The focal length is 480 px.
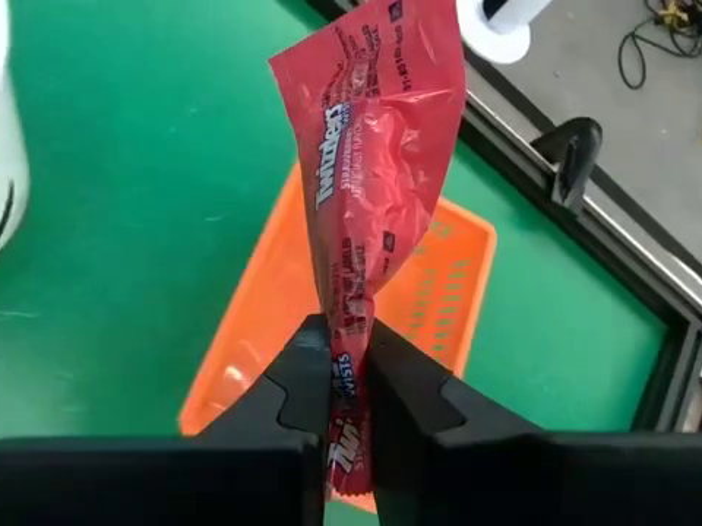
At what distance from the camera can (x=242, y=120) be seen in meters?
0.285

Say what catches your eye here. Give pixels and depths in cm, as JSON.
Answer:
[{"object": "red packet", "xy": [369, 161], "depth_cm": 9.6}, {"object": "orange tray", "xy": [439, 316], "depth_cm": 26.5}]

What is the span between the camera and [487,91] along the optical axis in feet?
5.270

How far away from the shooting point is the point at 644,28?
2.041 metres

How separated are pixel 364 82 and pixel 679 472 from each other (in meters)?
0.089

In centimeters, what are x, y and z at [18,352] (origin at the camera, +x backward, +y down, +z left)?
(-21.1, 4.3, 15.8)

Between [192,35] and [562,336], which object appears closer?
[192,35]

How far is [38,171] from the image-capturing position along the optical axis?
23.3cm

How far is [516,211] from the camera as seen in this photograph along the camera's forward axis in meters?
0.349

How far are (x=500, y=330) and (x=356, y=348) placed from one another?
9.85 inches

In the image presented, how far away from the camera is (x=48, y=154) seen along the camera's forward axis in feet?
0.776

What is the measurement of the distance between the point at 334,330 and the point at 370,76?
0.055 meters

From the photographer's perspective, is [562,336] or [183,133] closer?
[183,133]

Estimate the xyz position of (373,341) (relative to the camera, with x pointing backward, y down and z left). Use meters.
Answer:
(-0.090, 0.015, -0.004)

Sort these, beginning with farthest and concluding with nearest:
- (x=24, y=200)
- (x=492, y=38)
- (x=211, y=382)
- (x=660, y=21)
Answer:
(x=660, y=21)
(x=492, y=38)
(x=24, y=200)
(x=211, y=382)

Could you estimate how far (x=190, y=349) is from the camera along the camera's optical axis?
0.242 metres

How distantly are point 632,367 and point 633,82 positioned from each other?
1.958 m

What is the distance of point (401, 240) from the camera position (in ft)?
0.324
